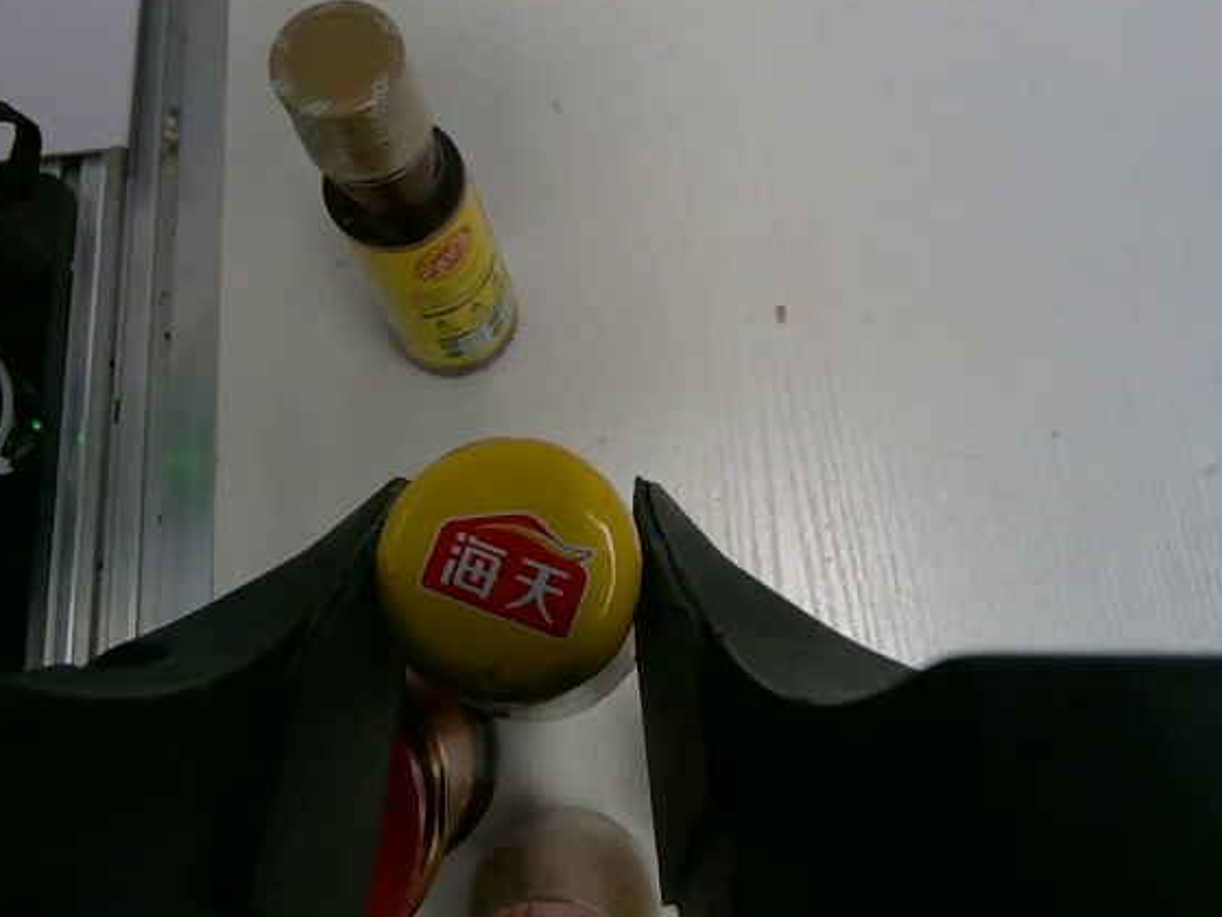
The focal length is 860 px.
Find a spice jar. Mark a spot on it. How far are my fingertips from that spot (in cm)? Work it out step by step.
Where the fingertips would meet: pixel (527, 501), depth ~ 14.9 cm
Spice jar: pixel (396, 186), depth ~ 19.6 cm
Forward = object depth - fingertip depth = 19.6 - 14.9 = 4.7 cm
Right of the fingertips ~ -3.2 cm
Down from the fingertips ~ -6.7 cm
Total distance = sqrt(forward**2 + right**2 + down**2) = sqrt(4.7**2 + (-3.2)**2 + (-6.7)**2) = 8.8 cm
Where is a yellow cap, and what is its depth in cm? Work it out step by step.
Location: (507, 546)
Opposite edges: (452, 453), (570, 689)
Span in the image = sqrt((570 - 452)**2 + (689 - 453)**2) = 264 px
Physical span ~ 3.3 cm
Distance from the camera = focal length * physical span / span in the image = 860 * 3.3 / 264 = 10.8 cm
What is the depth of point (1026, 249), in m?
0.310
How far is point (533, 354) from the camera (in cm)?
30.8
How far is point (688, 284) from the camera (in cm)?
31.2
